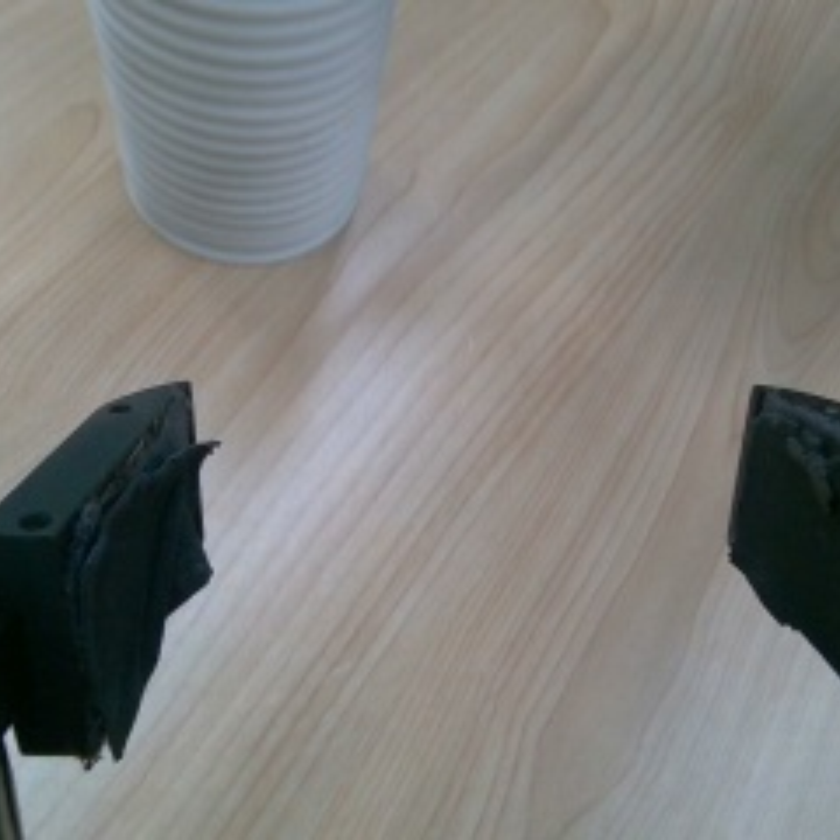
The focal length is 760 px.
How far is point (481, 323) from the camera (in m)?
0.225
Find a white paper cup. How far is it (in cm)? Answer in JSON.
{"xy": [239, 78], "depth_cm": 16.4}
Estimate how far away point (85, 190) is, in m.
0.224
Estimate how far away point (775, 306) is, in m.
0.248
